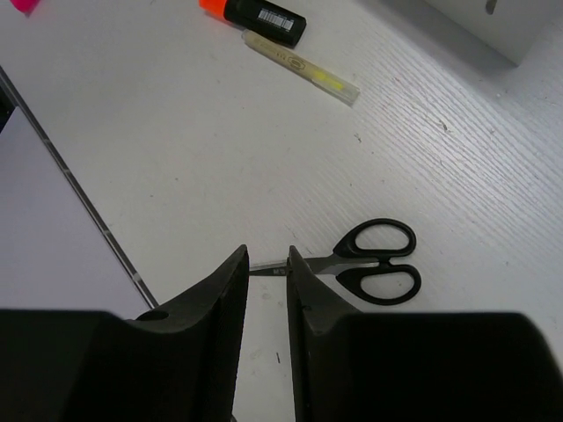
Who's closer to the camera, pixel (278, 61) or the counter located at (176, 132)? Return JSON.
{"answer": "pixel (278, 61)"}

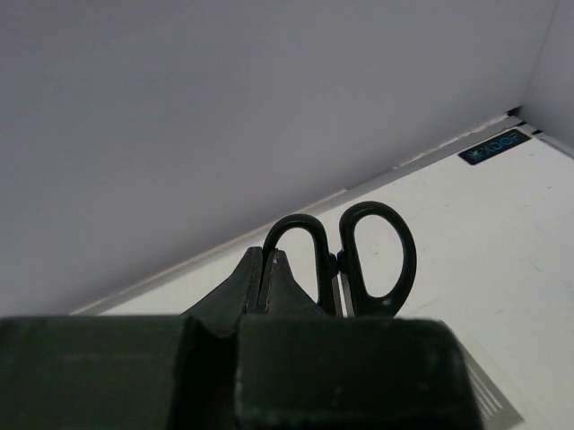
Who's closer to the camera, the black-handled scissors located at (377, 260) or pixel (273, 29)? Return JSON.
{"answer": "pixel (273, 29)"}

